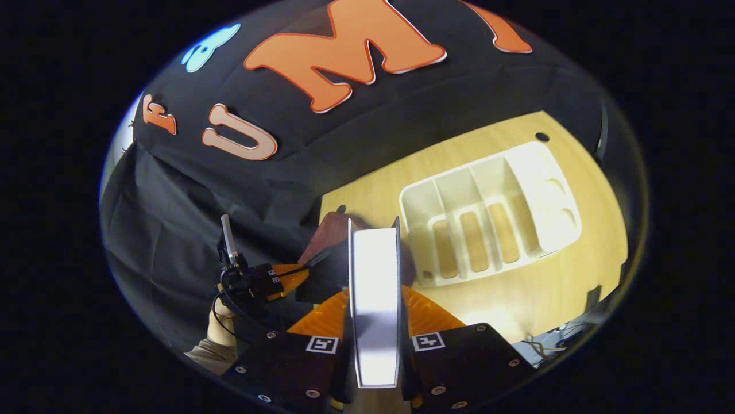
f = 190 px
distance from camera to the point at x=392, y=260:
13 cm
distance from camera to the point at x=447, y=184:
38 cm
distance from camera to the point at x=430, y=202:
44 cm
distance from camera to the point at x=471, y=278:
41 cm
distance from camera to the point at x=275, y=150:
53 cm
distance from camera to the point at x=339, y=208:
85 cm
